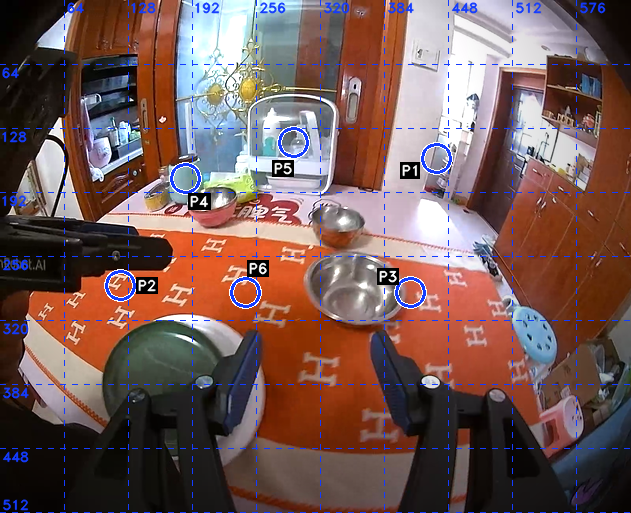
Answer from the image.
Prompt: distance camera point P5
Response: Maybe 62.5 cm.

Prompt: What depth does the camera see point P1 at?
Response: Roughly 278.0 cm from the viewpoint.

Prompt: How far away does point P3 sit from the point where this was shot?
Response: About 41.5 cm from the camera.

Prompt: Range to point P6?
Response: Depth: 38.7 cm.

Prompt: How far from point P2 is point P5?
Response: ~57.9 cm

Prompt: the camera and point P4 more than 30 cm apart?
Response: Yep.

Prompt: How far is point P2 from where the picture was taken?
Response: Approximately 36.3 cm.

